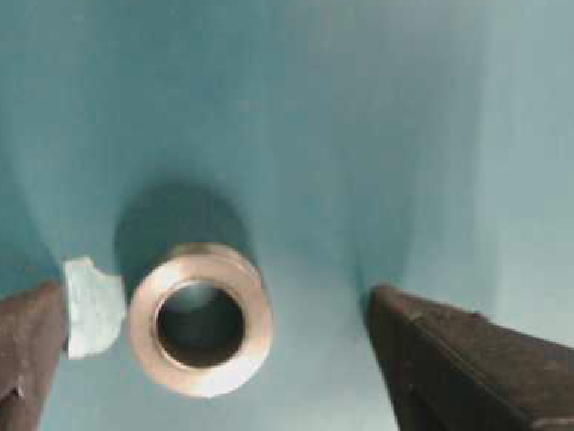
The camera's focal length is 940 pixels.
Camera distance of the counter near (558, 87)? 15.9 centimeters
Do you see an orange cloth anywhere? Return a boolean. false
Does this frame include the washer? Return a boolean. true
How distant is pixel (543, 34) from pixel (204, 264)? 6.8 centimeters
